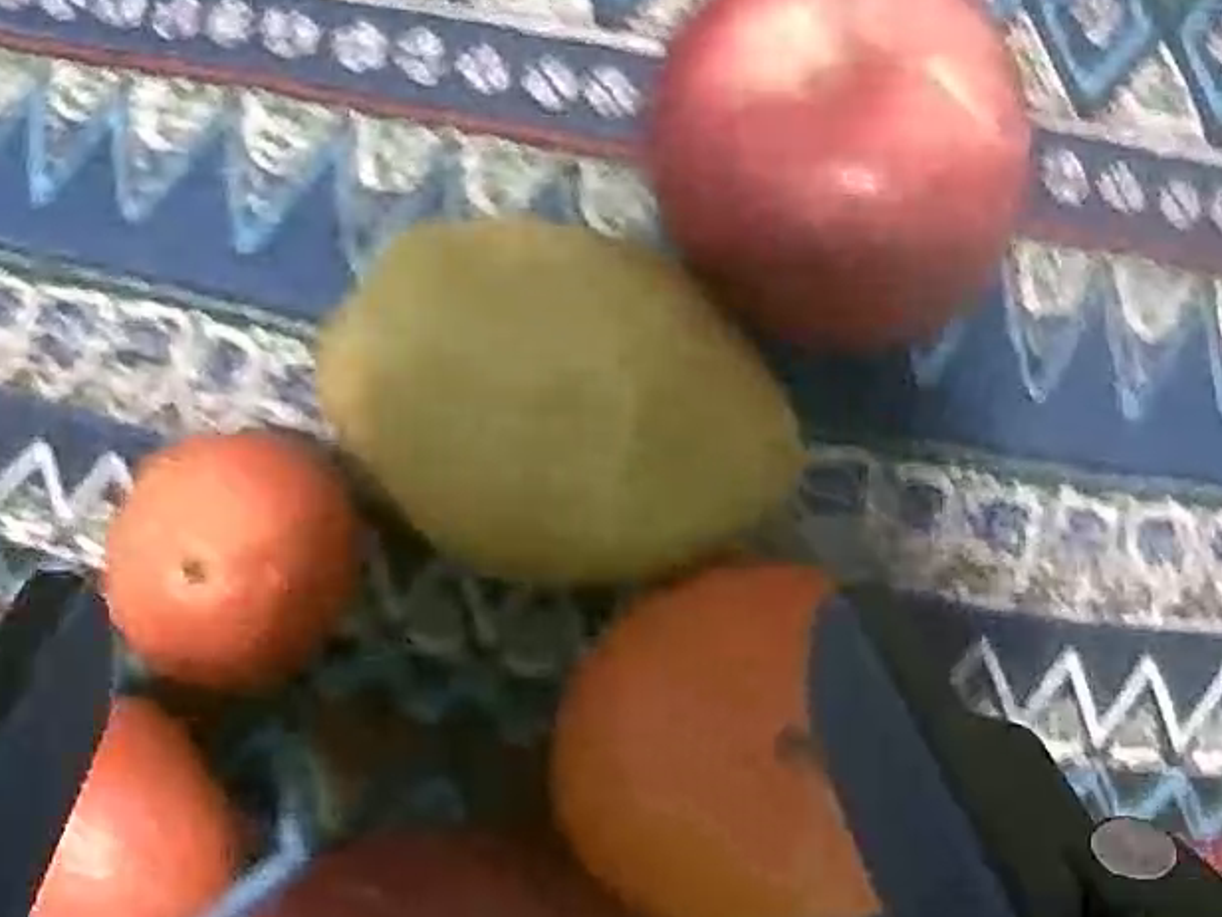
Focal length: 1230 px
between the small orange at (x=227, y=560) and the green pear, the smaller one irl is the small orange.
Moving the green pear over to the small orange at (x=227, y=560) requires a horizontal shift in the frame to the left.
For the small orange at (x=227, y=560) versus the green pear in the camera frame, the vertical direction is down.
